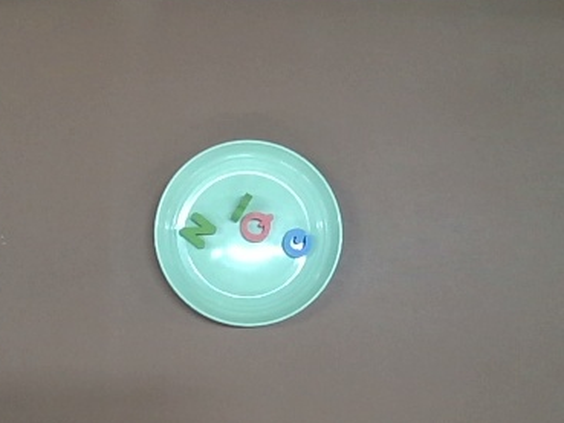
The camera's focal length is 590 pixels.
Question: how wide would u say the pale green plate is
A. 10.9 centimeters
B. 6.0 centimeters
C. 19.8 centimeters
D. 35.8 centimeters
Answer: C

